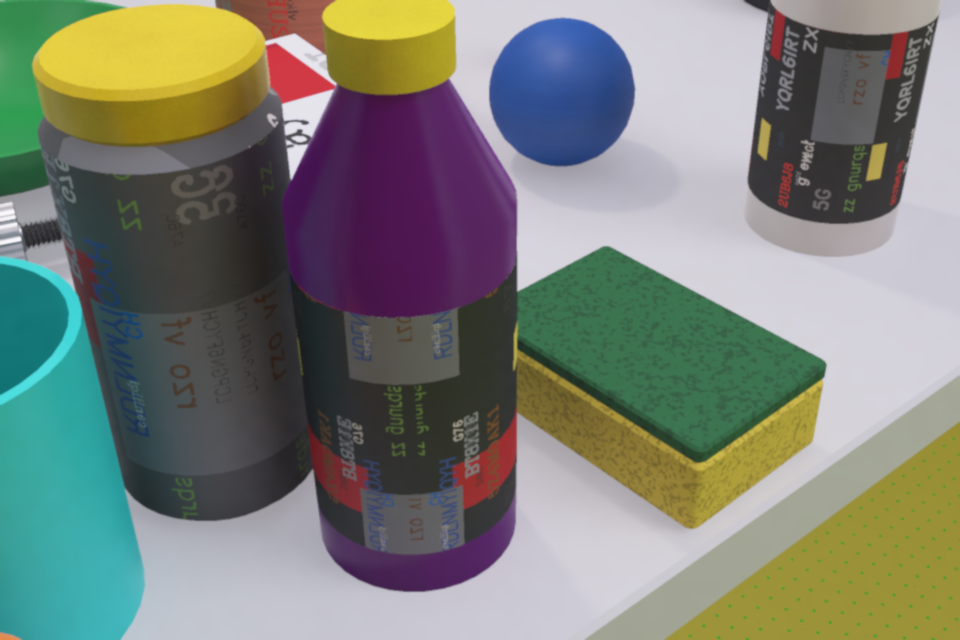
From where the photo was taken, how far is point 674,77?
24.65 inches

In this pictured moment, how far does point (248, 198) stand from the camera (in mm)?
318

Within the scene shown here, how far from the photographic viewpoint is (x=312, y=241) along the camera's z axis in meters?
0.295

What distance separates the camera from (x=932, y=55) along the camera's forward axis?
643mm

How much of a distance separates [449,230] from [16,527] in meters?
0.123

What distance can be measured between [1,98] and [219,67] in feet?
1.144

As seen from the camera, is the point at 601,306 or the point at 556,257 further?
the point at 556,257

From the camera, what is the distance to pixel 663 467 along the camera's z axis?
365 mm

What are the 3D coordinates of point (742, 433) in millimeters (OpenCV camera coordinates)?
(75, 33, 361)

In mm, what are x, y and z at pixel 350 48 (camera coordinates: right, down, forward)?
(-28, -59, 276)

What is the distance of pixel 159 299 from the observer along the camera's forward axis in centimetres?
32.2

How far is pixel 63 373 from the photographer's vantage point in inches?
11.52

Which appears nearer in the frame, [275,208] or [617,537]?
[275,208]

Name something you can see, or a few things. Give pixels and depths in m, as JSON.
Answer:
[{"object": "ball", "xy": [561, 92], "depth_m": 0.510}, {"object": "bottle", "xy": [405, 306], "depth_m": 0.296}]

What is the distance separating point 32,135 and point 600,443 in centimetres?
33.2

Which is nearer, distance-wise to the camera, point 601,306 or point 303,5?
point 601,306

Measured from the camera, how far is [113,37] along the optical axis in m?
0.319

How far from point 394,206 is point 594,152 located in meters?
0.258
